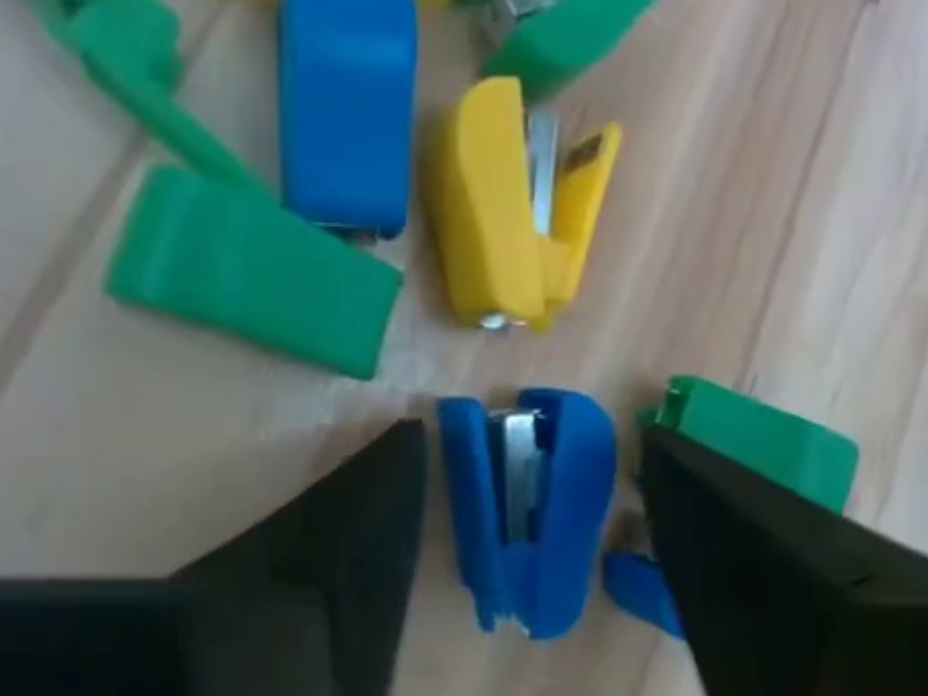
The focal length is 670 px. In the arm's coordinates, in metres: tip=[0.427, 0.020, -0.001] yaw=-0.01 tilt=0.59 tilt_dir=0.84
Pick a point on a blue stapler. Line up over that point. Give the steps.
Blue stapler: at (527, 454)
Going straight down, the gripper lands at: (536, 447)
Offset right in the picture ≈ -0.004 m
Offset up in the picture ≈ 0.000 m
Picture right, in the arm's axes = (cos(yaw), sin(yaw)) = (cos(-0.01), sin(-0.01)) = (1.000, -0.010)
Picture up, in the arm's axes = (-sin(yaw), cos(yaw)) = (0.010, 1.000)
Move = offset right · picture right + offset up · picture up = -0.004 · (1.000, -0.010) + 0.000 · (0.010, 1.000) = (-0.004, 0.000) m
Goal = tip + move = (0.427, 0.020) + (-0.004, 0.000) = (0.423, 0.020) m
Length of the move = √((-0.004)² + 0.000²) = 0.004 m
Lined up before moving (within 0.02 m)? 0.004 < 0.02, so yes
